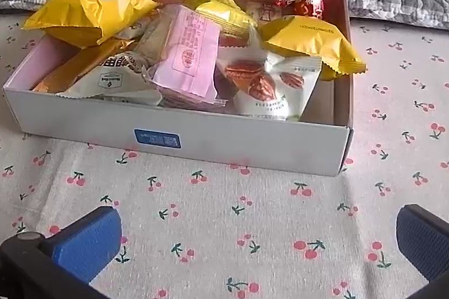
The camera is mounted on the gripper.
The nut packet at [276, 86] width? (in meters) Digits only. 0.056
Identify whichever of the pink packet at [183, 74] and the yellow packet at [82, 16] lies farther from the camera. yellow packet
